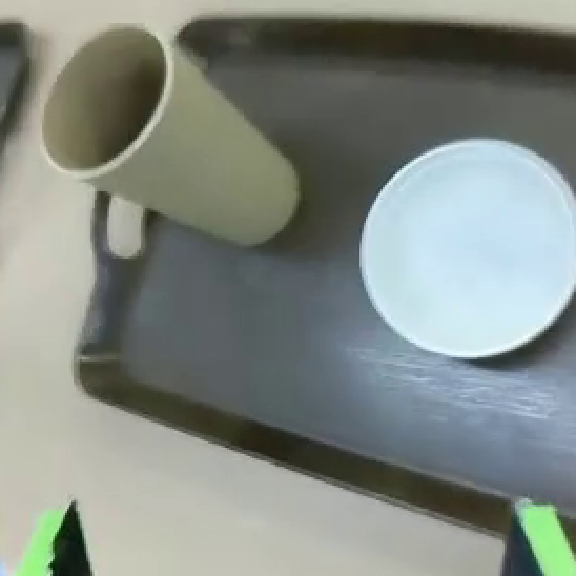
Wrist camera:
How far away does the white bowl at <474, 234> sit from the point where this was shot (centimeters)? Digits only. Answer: 41.9
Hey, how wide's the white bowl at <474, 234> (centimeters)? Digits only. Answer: 12.7
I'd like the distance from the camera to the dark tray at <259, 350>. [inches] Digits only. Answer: 20.3
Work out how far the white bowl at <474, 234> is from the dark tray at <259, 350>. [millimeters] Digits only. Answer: 169
